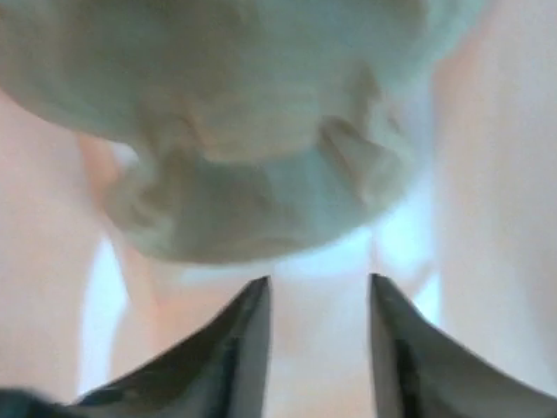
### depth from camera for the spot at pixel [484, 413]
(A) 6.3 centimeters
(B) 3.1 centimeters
A

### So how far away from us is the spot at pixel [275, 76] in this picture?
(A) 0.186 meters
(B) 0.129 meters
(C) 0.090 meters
A

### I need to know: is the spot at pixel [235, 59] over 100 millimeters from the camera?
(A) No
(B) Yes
B

